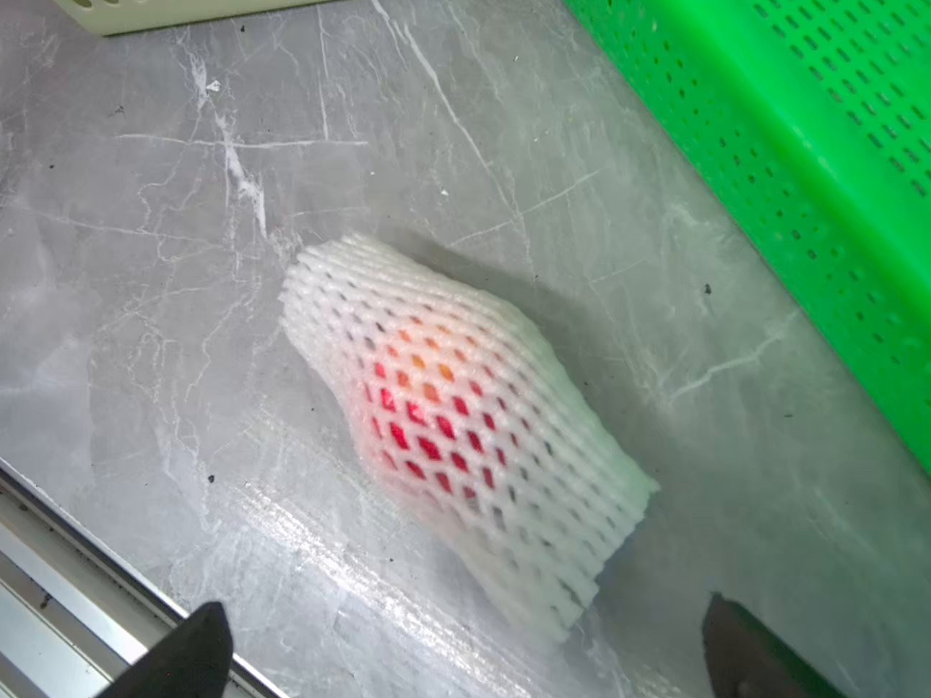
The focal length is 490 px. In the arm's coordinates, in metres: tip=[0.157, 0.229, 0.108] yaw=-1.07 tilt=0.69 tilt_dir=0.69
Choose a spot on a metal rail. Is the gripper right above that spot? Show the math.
Metal rail: pixel (15, 522)
Where the gripper would land: (500, 567)
Gap right in the image ≈ -0.230 m
Gap up in the image ≈ 0.003 m
Image right, in the arm's axes = (cos(yaw), sin(yaw)) = (cos(-1.07), sin(-1.07)) = (0.480, -0.877)
Image up, in the arm's axes = (-sin(yaw), cos(yaw)) = (0.877, 0.480)
Move = gap right × image right + gap up × image up = -0.230 × (0.480, -0.877) + 0.003 × (0.877, 0.480) = (-0.108, 0.203) m
New position = tip + move = (0.157, 0.229) + (-0.108, 0.203) = (0.049, 0.432) m
Distance to move = √((-0.108)² + 0.203²) = 0.230 m
Lined up (within 0.02 m)? 0.230 ≥ 0.02, so no
